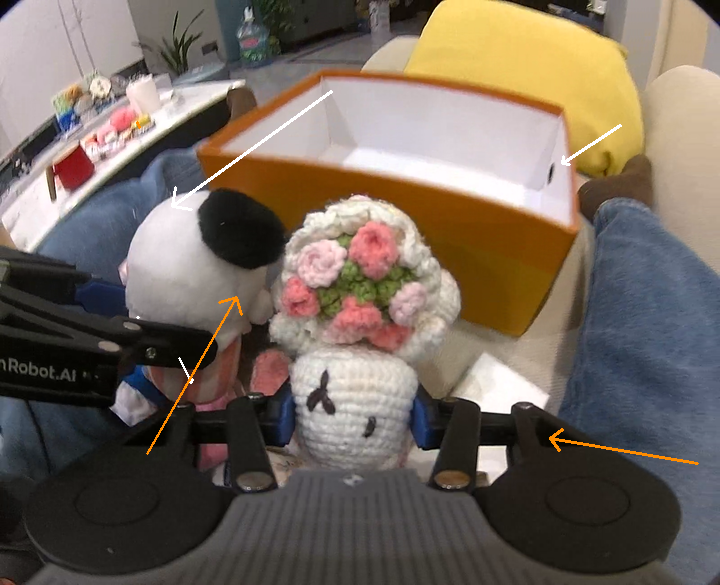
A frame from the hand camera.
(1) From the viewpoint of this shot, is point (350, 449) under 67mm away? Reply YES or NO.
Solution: NO
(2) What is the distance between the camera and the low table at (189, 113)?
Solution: ~689mm
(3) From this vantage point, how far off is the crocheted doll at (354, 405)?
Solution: ~99mm
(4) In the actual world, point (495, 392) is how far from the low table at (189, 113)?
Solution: ~905mm
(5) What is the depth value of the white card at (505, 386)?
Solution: ~202mm
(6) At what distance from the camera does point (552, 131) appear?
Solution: ~292mm
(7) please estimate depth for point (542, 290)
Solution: ~195mm
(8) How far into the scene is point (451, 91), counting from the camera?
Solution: ~313mm
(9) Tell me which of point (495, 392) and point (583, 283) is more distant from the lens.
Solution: Point (583, 283)
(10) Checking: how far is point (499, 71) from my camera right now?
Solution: ~376mm
